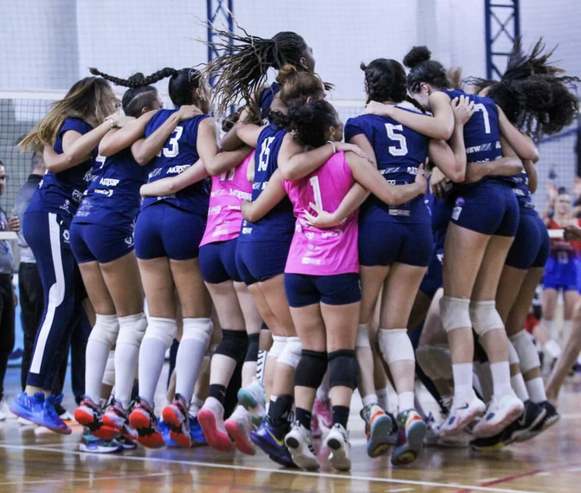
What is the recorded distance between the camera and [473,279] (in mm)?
9383

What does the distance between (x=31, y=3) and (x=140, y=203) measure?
31.6 ft

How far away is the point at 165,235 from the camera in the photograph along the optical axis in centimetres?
962

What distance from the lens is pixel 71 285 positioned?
10.9 metres

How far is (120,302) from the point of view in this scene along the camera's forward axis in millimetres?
10172

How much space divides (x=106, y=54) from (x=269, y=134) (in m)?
10.9

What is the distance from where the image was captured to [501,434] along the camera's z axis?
382 inches

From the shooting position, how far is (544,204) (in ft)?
72.4

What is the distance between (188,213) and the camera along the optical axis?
9.80m

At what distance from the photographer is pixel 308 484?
7.79 metres

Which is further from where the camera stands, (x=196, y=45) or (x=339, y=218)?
(x=196, y=45)

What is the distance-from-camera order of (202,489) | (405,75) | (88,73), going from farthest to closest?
(88,73) > (405,75) > (202,489)

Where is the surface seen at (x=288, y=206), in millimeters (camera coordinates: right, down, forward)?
(-11, -192, 9008)

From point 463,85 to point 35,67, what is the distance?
27.8 feet

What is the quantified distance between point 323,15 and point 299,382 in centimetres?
1124

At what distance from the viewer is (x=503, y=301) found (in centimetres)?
1005

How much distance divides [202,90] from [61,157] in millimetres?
1182

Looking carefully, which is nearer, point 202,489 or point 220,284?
point 202,489

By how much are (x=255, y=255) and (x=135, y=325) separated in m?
1.55

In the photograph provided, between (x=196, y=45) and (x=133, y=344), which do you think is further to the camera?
(x=196, y=45)

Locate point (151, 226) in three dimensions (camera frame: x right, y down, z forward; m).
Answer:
(-0.72, -0.10, 9.63)

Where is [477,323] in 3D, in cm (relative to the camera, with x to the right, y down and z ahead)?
(96, 40, 955)

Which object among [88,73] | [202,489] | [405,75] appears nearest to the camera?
[202,489]
